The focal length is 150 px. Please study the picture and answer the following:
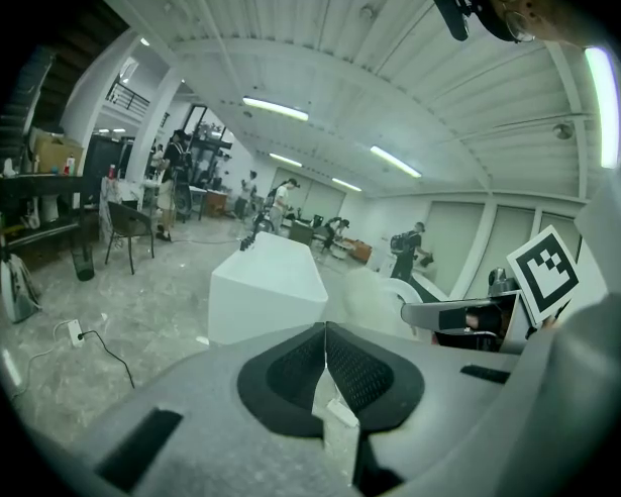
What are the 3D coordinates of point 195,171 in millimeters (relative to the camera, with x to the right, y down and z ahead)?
(-5296, -3501, 5684)

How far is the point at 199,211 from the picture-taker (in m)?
3.618

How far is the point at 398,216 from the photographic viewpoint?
14.381 ft

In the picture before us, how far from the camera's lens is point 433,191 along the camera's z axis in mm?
3151

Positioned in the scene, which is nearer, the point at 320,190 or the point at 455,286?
the point at 455,286

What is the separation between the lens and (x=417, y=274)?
276.2cm

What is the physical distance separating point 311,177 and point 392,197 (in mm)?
3162

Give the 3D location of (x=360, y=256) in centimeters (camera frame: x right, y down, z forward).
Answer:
(180.7, 27.4, 528.4)

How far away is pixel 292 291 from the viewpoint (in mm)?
919

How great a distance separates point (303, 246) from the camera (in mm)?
2163

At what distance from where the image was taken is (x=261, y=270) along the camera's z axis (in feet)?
3.504

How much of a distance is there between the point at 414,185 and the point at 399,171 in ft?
2.411

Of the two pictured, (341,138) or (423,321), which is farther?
(341,138)

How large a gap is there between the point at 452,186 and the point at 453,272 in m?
1.908

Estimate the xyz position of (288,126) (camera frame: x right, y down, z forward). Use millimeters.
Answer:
(-578, -2966, 3140)

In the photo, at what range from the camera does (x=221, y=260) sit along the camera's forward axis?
2.093 m

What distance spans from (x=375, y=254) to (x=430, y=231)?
183.6 centimetres

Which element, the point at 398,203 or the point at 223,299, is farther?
the point at 398,203

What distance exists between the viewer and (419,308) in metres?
0.147

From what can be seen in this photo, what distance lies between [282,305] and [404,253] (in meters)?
2.692

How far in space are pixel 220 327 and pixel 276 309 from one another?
1.416 ft

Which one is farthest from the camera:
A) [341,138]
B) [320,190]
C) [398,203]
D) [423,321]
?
[320,190]

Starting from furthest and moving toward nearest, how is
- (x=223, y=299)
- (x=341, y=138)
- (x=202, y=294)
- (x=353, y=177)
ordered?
(x=353, y=177) > (x=341, y=138) > (x=202, y=294) > (x=223, y=299)
